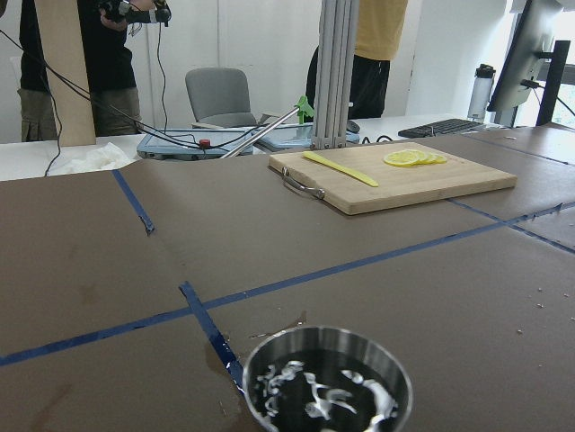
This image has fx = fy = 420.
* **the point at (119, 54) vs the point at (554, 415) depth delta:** 120cm.
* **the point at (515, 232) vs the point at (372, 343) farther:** The point at (515, 232).
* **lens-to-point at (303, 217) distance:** 52cm.
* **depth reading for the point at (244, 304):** 35cm.
